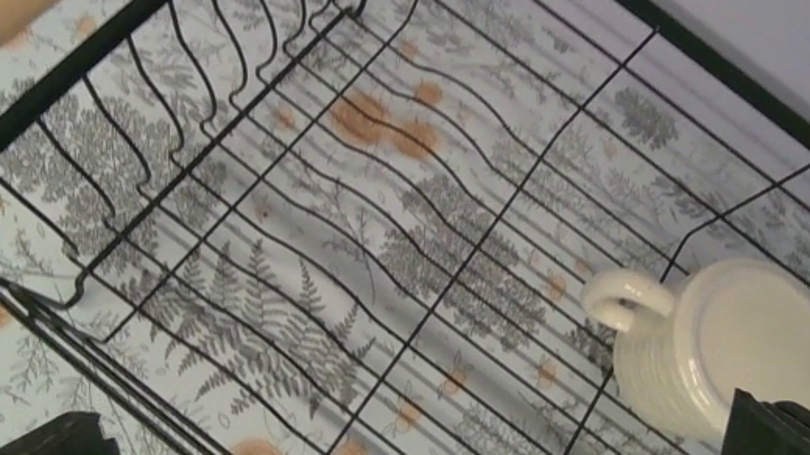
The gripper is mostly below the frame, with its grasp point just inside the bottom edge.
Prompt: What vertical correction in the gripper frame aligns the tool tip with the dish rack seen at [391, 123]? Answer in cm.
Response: Down by 7.8 centimeters

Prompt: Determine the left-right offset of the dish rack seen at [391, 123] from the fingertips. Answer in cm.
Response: Left by 3.2 centimeters

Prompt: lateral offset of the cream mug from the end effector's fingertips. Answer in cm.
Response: Right by 15.7 centimeters

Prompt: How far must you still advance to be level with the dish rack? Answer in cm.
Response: 38.0 centimeters

